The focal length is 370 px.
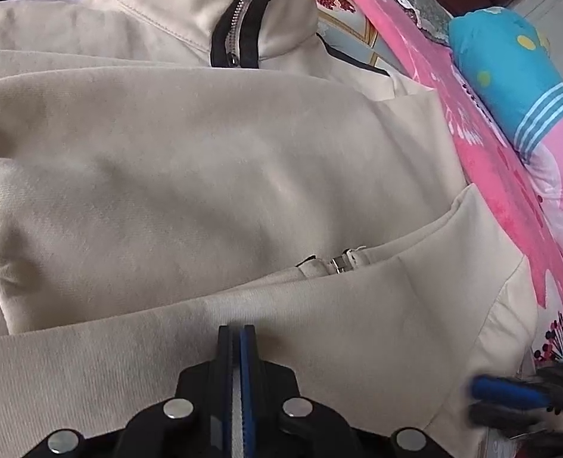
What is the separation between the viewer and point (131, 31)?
195 millimetres

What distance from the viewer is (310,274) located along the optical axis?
15.9cm

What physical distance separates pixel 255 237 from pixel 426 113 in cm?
27.2

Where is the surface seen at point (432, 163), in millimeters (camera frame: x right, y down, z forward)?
(141, -61, 316)

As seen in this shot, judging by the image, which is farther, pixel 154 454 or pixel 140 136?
pixel 140 136

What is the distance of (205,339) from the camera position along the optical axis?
0.11 meters

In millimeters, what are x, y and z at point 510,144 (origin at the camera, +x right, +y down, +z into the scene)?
(629, -235, 841)

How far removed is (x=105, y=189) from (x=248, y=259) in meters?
0.07

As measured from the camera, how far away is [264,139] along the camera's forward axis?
0.658ft

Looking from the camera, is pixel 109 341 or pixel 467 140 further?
pixel 467 140

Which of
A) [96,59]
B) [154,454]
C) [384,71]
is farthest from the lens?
[384,71]

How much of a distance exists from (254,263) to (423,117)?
275mm

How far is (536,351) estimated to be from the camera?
364mm

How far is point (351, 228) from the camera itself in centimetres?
20.5

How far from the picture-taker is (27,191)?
101mm

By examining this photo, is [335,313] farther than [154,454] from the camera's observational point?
Yes

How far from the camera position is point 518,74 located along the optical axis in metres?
0.77

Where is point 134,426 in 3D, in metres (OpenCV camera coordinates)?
(-0.029, 0.041, 0.063)

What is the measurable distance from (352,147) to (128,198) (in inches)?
6.43

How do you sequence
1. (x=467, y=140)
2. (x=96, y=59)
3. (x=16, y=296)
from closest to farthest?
1. (x=16, y=296)
2. (x=96, y=59)
3. (x=467, y=140)

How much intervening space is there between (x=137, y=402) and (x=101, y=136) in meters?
0.11

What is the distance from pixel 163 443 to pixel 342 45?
1.368 feet

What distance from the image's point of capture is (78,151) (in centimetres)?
12.8
